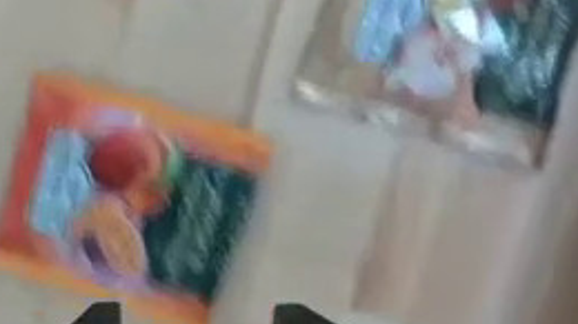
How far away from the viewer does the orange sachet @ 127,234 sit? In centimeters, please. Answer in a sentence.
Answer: The orange sachet @ 127,234 has a depth from the camera of 22.1 centimetres.
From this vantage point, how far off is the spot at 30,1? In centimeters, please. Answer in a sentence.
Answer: From the viewpoint of this photo, the spot at 30,1 is 21.6 centimetres away.
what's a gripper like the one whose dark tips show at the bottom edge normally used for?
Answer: It's used to grasp and hold objects so they can be picked up or moved.
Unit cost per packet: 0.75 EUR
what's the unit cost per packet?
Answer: 0.75 EUR
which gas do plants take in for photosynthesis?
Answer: carbon dioxide
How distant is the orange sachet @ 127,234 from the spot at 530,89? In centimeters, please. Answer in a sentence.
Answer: The spot at 530,89 and the orange sachet @ 127,234 sit about 12.4 centimetres from each other.
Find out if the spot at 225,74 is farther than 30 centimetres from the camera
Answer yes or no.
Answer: no
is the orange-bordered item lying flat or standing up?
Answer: lying flat
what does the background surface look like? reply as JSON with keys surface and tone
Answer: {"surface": "wood-look planks", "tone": "light"}
